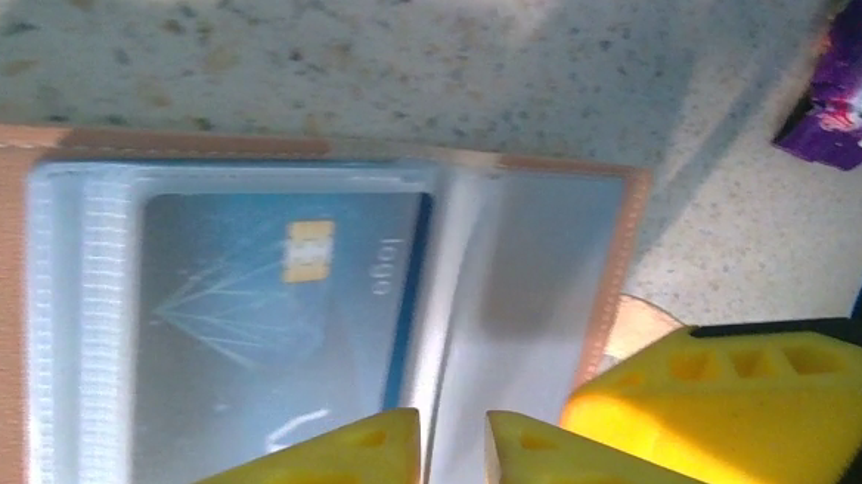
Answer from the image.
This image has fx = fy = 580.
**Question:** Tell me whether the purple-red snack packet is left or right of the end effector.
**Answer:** That's right.

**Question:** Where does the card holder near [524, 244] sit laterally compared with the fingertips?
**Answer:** Roughly 1.7 cm right.

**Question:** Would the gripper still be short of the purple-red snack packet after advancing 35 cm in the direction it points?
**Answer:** no

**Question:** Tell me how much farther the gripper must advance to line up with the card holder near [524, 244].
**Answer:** Close to 5.7 cm.

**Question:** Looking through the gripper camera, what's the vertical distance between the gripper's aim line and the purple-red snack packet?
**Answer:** Around 0.8 cm up, I think.

